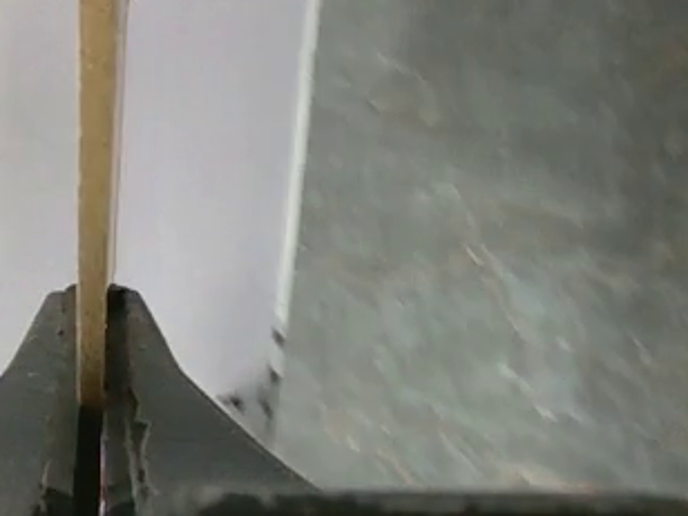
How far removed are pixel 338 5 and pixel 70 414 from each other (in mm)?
464

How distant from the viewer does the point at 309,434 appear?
607 millimetres

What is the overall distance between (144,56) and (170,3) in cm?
3.8

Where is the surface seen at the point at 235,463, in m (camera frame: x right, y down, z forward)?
(-0.009, 0.017, 0.082)

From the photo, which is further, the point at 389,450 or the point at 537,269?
the point at 389,450

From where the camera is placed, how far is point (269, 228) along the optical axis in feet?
2.271

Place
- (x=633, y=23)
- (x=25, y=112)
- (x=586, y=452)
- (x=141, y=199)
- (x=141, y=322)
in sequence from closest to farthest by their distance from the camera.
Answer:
(x=141, y=322) → (x=633, y=23) → (x=586, y=452) → (x=25, y=112) → (x=141, y=199)

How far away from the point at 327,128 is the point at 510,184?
157mm

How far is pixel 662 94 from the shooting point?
1.153 feet

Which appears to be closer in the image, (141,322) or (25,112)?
(141,322)

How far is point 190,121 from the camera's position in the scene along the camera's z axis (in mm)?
635

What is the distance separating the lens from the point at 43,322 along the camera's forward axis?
0.393 ft

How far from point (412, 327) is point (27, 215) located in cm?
26.6

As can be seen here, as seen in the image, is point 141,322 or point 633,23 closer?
point 141,322

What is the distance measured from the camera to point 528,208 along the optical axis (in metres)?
0.414

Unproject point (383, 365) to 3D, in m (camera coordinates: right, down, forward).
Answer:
(0.017, 0.055, 0.523)

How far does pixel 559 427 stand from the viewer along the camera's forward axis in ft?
1.350

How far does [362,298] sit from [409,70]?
0.127 meters

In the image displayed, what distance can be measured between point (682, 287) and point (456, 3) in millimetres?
162

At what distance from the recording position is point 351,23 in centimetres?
52.1

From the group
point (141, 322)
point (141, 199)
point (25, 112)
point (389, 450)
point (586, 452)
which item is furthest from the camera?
point (141, 199)

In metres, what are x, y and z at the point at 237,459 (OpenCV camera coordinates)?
(-0.009, 0.017, 0.083)

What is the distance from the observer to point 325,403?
0.584 m
